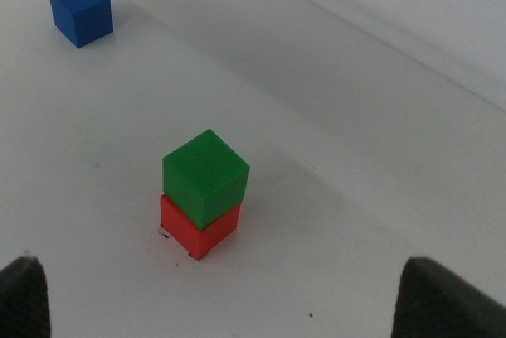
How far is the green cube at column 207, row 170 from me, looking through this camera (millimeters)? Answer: 438 millimeters.
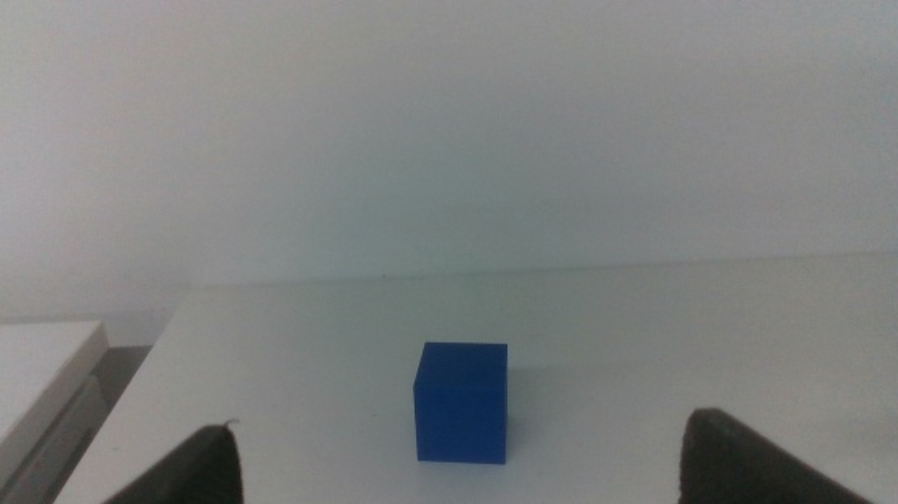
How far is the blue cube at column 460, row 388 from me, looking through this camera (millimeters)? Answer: 391 millimeters.
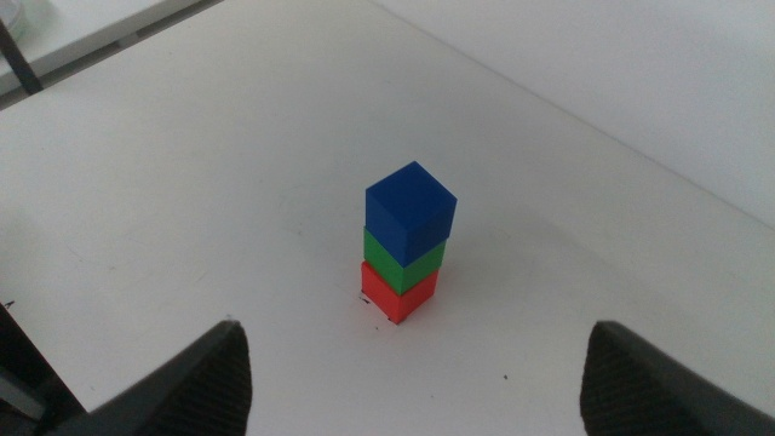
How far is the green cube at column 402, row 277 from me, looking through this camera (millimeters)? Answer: 440 millimeters.
